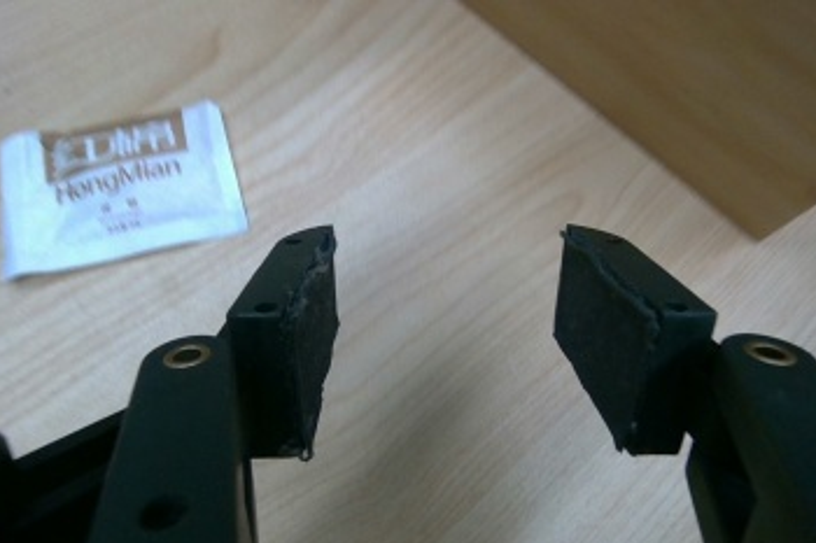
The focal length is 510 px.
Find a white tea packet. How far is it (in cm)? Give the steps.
Position in the image: (122, 189)
Opposite edges: (3, 207), (231, 169)
Size in pixels = sqrt((231 - 3)**2 + (207 - 169)**2) = 231 px
True size ~ 6.7 cm
Depth = focal length * true size / size in pixels = 510 * 6.7 / 231 = 14.8 cm
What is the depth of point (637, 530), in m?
0.12
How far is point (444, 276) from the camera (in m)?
0.15
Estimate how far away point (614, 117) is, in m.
0.17
